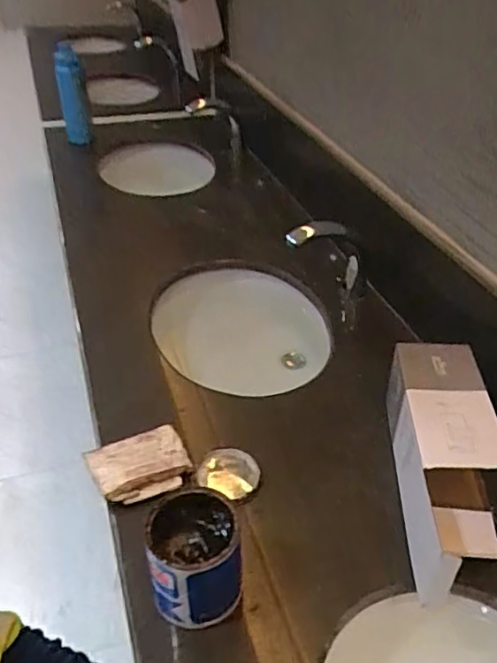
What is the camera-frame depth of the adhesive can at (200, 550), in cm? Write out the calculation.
Opposite edges: (194, 488), (194, 630)
Real size across the view ≈ 15.7 cm
Size in the image = 630 - 488 = 142 px
Focal length ≈ 590 px
Distance from the camera = focal length × real size / size in the image = 590 × 15.7 / 142 = 65.2 cm
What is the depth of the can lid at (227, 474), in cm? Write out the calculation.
Opposite edges: (201, 461), (258, 488)
Real size across the view ≈ 8.8 cm
Size in the image = √((258 - 201)² + (488 - 461)²) = 63 px
Distance from the camera = focal length × real size / size in the image = 590 × 8.8 / 63 = 82.4 cm
